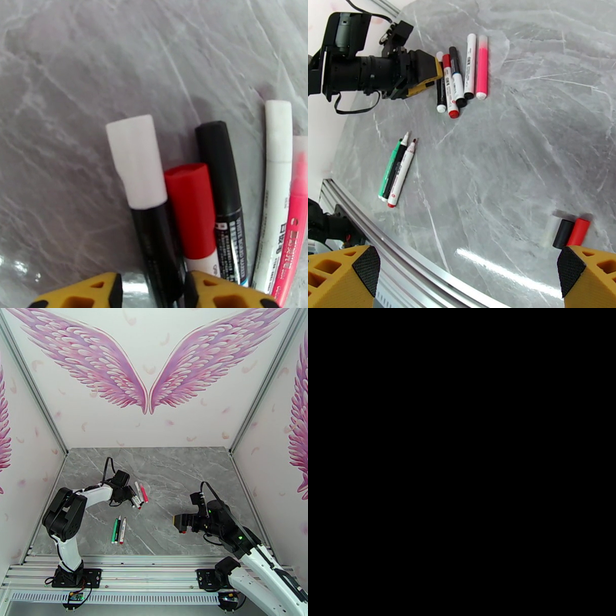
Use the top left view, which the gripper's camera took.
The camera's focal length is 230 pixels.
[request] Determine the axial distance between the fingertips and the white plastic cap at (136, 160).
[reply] 1.1 cm
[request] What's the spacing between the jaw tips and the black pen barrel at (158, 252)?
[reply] 1.8 cm
